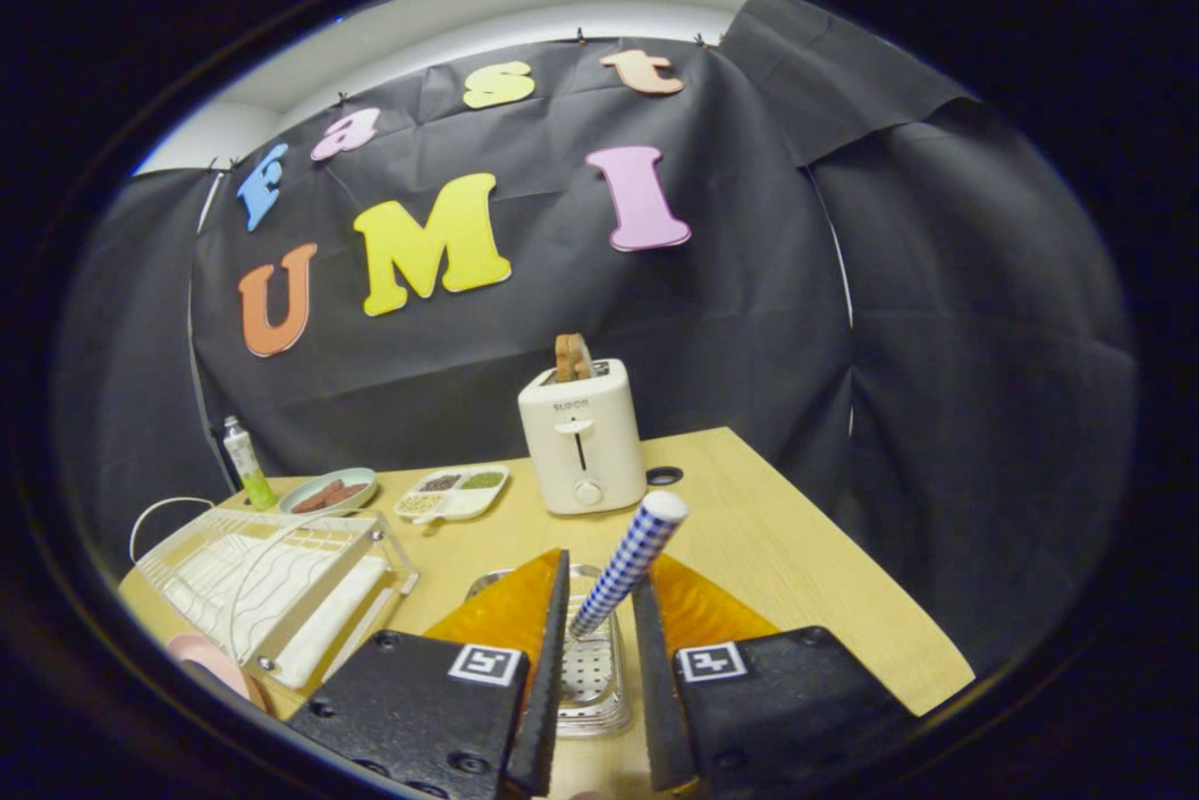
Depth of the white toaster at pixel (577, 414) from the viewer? The white toaster at pixel (577, 414) sits about 37.2 centimeters away.
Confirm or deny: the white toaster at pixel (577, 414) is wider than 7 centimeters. Yes
